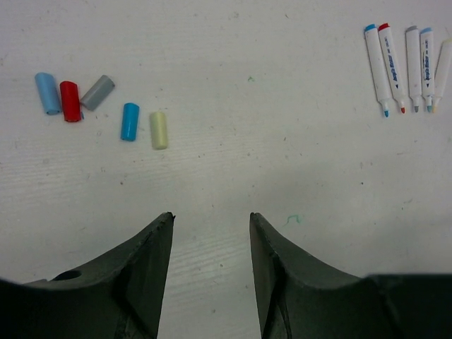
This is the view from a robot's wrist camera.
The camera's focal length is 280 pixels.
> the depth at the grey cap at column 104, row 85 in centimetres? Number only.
22.4
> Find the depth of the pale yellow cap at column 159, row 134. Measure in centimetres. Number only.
23.7
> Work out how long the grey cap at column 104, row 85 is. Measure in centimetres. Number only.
3.0
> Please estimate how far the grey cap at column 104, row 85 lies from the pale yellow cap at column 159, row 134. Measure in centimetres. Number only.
5.9
